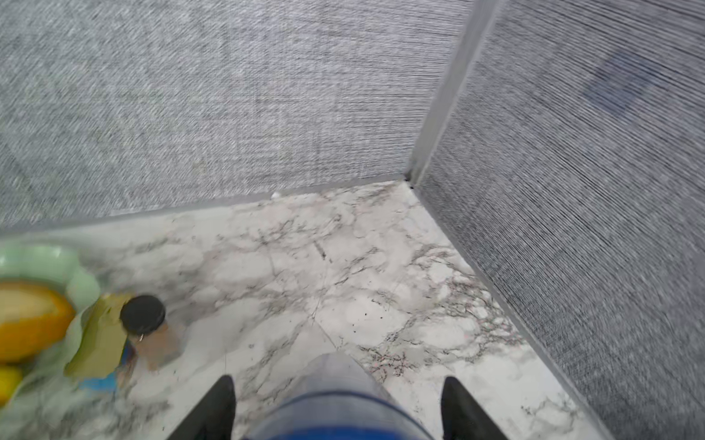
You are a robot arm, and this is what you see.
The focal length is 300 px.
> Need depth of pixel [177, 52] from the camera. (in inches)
around 16.8 in
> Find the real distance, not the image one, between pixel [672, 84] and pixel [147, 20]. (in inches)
around 26.8 in
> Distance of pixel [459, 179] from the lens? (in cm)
around 70.8 cm
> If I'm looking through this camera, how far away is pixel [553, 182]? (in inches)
around 21.2 in
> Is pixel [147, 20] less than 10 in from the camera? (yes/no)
no
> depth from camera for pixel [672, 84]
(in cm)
around 40.4 cm
